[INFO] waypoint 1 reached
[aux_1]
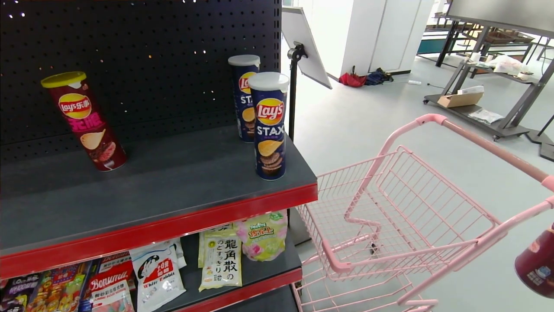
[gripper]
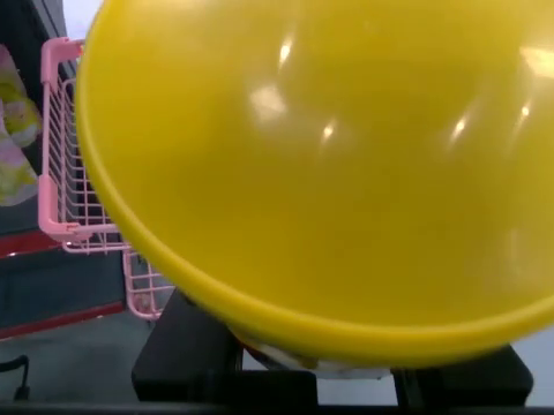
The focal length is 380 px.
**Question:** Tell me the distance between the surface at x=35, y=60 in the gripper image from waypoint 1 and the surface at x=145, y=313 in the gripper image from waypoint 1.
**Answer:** 644 mm

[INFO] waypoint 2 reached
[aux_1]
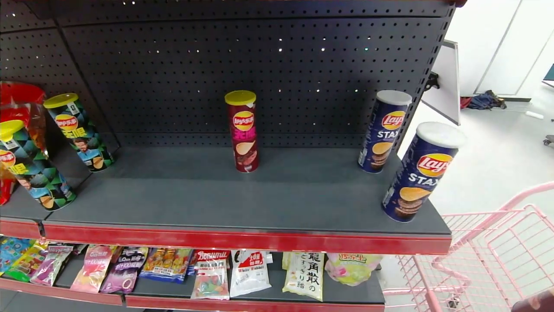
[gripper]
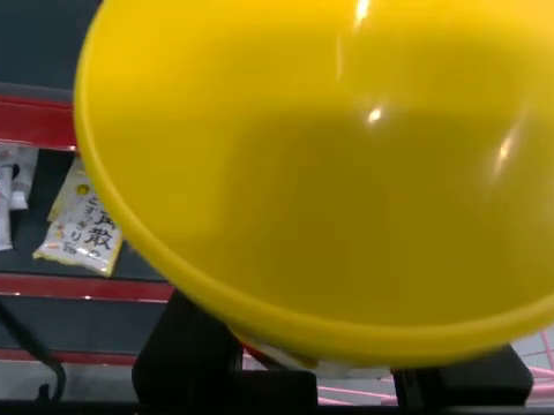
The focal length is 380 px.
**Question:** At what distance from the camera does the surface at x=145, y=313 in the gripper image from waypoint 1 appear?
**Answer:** 983 mm

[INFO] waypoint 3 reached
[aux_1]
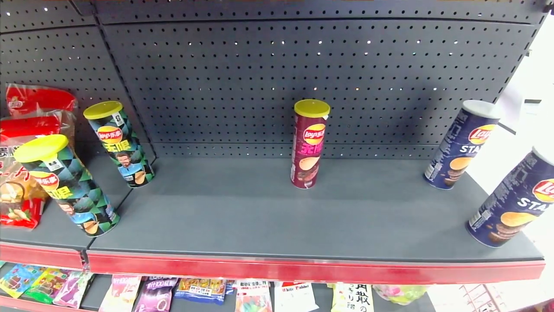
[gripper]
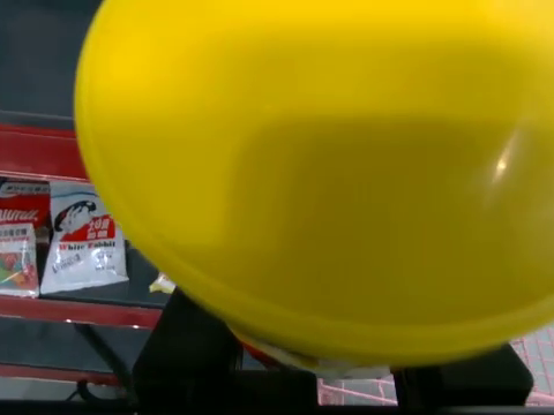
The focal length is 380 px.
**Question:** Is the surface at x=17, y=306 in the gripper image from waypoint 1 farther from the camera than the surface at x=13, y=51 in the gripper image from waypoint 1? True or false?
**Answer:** true

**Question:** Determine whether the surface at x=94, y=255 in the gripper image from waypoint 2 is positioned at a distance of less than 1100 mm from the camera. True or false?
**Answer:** true

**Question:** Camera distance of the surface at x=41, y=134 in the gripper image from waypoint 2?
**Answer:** 308 mm

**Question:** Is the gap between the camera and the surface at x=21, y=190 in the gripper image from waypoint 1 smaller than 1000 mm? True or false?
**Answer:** true

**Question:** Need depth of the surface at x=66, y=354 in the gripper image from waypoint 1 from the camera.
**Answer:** 1024 mm

